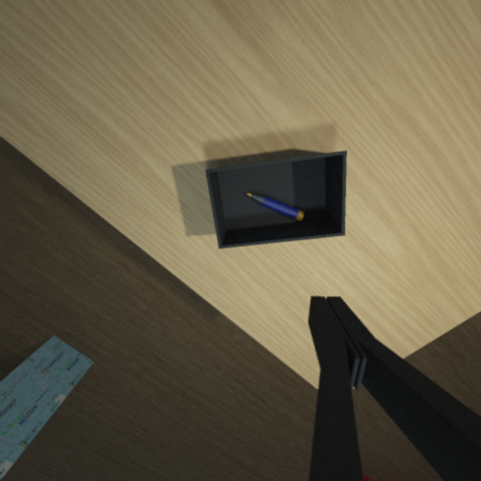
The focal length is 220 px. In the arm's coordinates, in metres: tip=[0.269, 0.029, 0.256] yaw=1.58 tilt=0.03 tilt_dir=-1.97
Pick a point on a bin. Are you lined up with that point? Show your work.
Bin: at (286, 186)
Going straight down, the gripper lands at: (268, 198)
Error right in the picture: about 0.032 m
Error up in the picture: about 0.018 m
Picture right, in the arm's axes = (cos(yaw), sin(yaw)) = (cos(1.58), sin(1.58)) = (-0.009, 1.000)
Picture up, in the arm's axes = (-sin(yaw), cos(yaw)) = (-1.000, -0.009)
Move = error right * picture right + error up * picture up = 0.032 * (-0.009, 1.000) + 0.018 * (-1.000, -0.009) = (-0.018, 0.032) m
Goal = tip + move = (0.269, 0.029) + (-0.018, 0.032) = (0.251, 0.061) m
Length of the move = sqrt((-0.018)^2 + 0.032^2) = 0.037 m
Lined up (within 0.02 m)? 0.037 >= 0.02, so no
